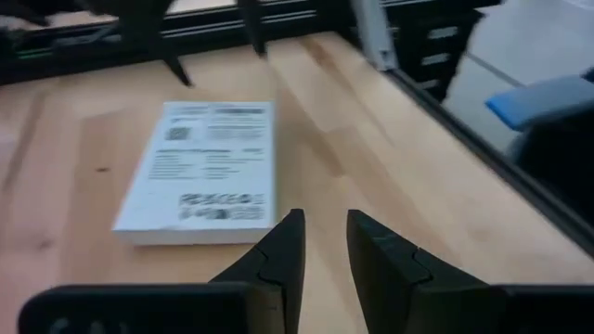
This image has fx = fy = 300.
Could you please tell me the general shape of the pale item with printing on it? Rectangular
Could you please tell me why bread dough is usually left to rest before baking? Resting gives the yeast time to produce gas, which makes the dough rise and the bread lighter.
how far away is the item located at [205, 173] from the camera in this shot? 18.6 cm
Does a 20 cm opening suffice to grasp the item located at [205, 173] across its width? yes
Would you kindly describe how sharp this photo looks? Rather blurry and soft
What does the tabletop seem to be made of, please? The tabletop seems to be made of light-coloured wood.
